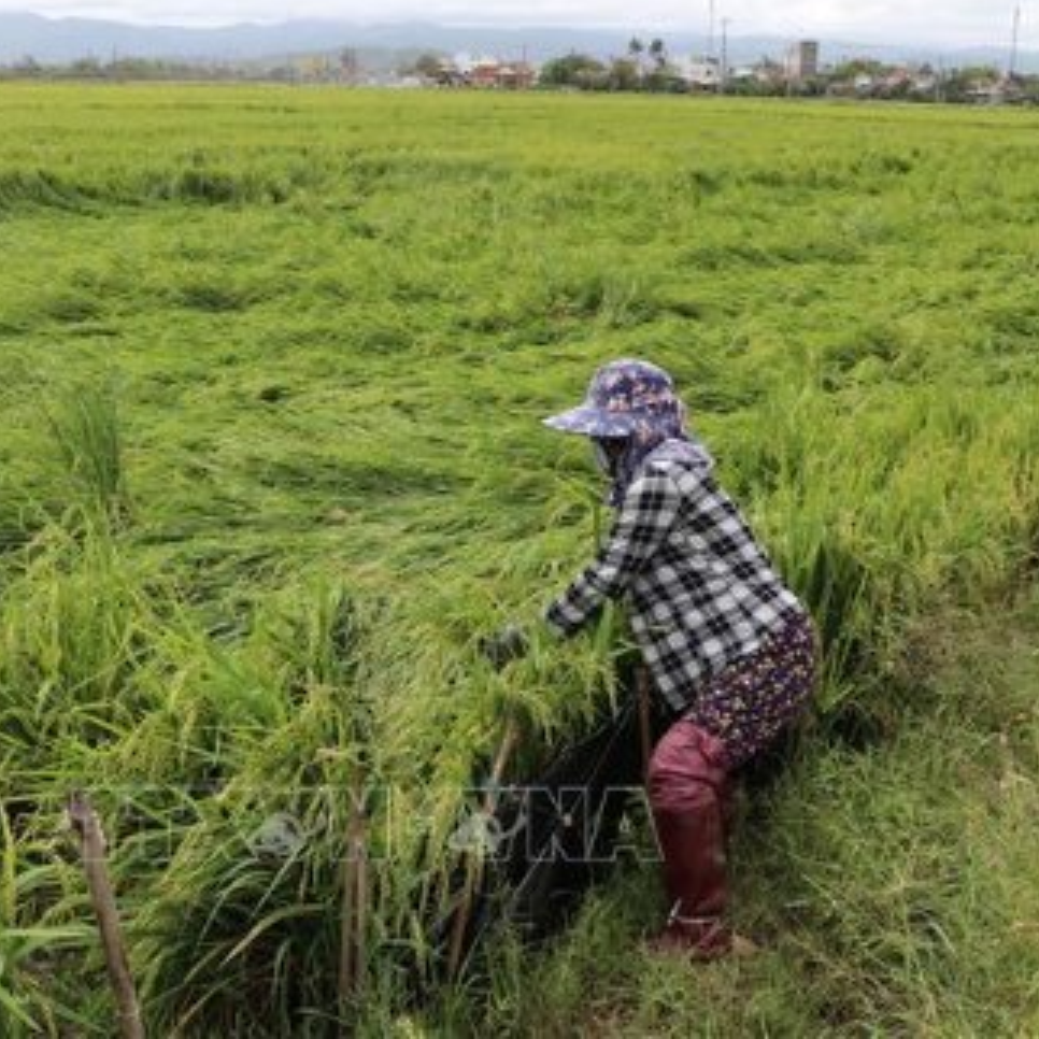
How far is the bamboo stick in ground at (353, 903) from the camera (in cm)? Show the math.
Opposite edges: (359, 787), (351, 1013)
Real span ≈ 34.6 cm
Span in pixels = sqrt((359 - 351)^2 + (1013 - 787)^2) = 226 px
Focal length ≈ 1300 px
Distance = focal length * real span / span in pixels = 1300 * 34.6 / 226 = 199.0 cm
